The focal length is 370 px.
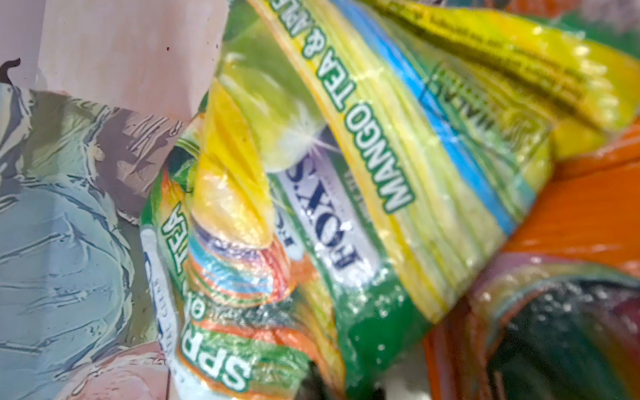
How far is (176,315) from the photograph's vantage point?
120 mm

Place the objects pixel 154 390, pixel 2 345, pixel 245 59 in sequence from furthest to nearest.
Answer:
pixel 154 390, pixel 2 345, pixel 245 59

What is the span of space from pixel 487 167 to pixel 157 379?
0.649 feet

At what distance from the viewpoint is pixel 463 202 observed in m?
0.061

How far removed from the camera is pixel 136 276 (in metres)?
0.182

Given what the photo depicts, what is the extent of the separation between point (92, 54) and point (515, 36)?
0.344m

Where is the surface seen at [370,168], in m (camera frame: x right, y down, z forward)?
(0.009, -0.005, 0.065)

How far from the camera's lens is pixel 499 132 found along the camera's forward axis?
59 millimetres

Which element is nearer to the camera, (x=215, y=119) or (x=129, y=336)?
(x=215, y=119)

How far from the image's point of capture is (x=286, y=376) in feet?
0.288

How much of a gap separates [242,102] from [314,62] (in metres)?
0.020

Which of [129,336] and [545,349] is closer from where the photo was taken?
[545,349]

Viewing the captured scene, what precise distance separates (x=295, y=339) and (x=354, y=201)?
0.116 ft

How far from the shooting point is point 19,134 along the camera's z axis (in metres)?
0.143

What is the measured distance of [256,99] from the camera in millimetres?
79

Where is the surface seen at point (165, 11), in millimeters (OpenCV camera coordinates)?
(-91, -106, 219)

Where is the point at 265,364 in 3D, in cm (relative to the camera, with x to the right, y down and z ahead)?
(-1.3, 3.7, 9.0)

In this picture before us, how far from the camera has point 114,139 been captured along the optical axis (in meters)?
0.166

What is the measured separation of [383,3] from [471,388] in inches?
3.05

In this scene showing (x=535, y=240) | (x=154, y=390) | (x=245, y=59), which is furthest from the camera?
(x=154, y=390)

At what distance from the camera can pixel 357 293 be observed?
6.9cm

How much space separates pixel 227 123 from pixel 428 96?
1.82 inches

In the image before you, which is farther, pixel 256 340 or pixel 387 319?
pixel 256 340
